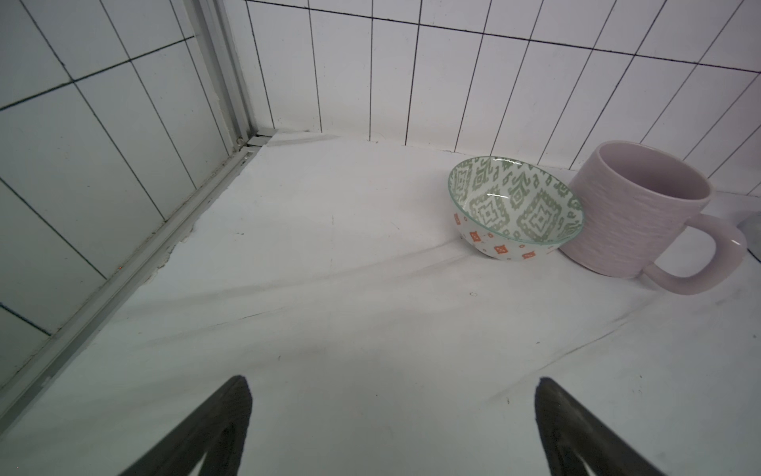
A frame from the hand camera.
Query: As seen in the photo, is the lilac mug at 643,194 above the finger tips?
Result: yes
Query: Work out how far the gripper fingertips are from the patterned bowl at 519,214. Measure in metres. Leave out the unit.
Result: 0.219
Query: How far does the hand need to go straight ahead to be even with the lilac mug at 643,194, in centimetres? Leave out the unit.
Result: 12.8
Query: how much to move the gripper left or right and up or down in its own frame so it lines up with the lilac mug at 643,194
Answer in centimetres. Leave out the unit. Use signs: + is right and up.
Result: (+18.4, +2.7)
